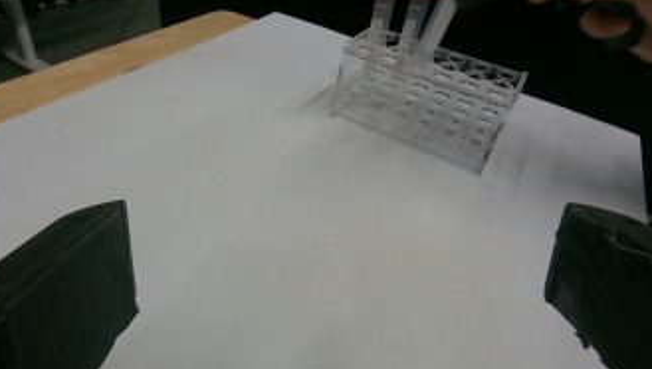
**Question:** Which is closest to the camera between the spot at pixel (434, 254) and the spot at pixel (462, 179)?
**Answer:** The spot at pixel (434, 254).

**Question:** Depth estimate for the spot at pixel (98, 100), please. Answer in inches. Round it.
**Answer:** 15 inches.

**Question:** Please tell me the depth of the spot at pixel (516, 90) as seen from the camera. Answer in inches. Round it.
**Answer:** 15 inches.

**Question:** The spot at pixel (510, 239) is how far from the camera (inches)? Round it.
**Answer:** 13 inches.

**Question:** Distance from camera: which is greater, the spot at pixel (68, 68) or the spot at pixel (500, 120)?
**Answer:** The spot at pixel (68, 68).

**Question:** So how far is the spot at pixel (434, 254) from the spot at pixel (68, 68) (inches)? Round it.
**Answer:** 17 inches.

